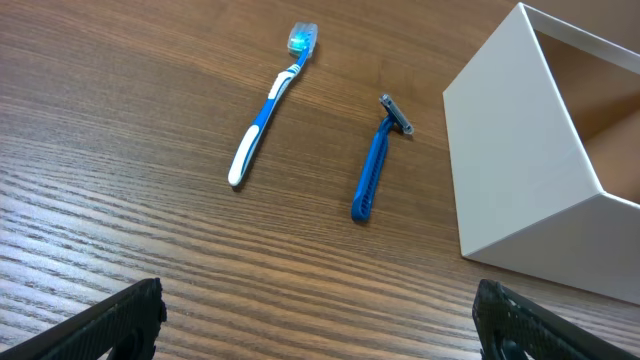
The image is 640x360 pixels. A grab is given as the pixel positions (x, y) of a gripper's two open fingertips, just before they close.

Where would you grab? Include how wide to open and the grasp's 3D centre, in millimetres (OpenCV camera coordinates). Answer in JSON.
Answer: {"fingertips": [[258, 87], [295, 101]], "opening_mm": 32, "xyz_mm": [-36, -70, 266]}

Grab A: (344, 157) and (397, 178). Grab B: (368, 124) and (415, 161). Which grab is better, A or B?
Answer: A

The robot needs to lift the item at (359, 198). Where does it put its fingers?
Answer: [[351, 153], [393, 170]]

